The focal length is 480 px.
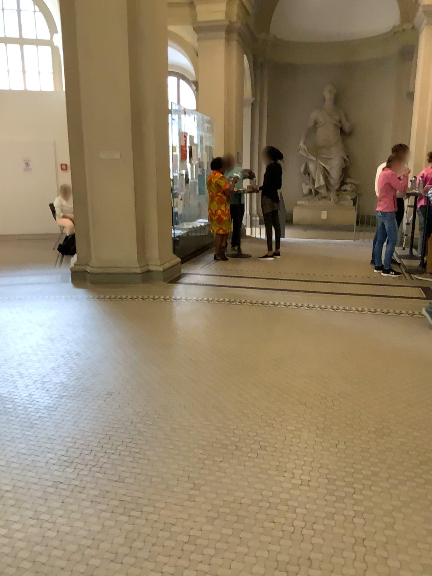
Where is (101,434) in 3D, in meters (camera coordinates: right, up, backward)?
(-0.63, -0.80, -2.60)

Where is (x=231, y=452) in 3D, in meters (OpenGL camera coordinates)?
(0.08, -0.84, -2.44)

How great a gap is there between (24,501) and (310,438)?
4.67ft

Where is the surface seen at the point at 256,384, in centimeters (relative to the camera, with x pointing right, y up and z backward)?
(27, -66, -322)

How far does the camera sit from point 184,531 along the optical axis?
190 cm

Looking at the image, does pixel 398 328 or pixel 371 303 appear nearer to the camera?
pixel 398 328

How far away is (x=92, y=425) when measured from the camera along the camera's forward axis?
2.69 m

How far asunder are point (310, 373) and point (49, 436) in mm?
1771

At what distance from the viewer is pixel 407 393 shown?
10.1 feet

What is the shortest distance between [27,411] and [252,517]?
61.6 inches

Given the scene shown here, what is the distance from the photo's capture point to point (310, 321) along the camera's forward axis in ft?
14.8

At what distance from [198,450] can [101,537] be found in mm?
696

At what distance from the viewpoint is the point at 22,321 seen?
453 centimetres

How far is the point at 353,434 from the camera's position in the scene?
2.61m

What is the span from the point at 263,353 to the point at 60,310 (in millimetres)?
2258

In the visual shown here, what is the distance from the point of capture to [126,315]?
4.74m

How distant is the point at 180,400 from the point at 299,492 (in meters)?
1.07

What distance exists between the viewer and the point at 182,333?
4.24 metres

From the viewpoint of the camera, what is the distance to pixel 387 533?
190 cm
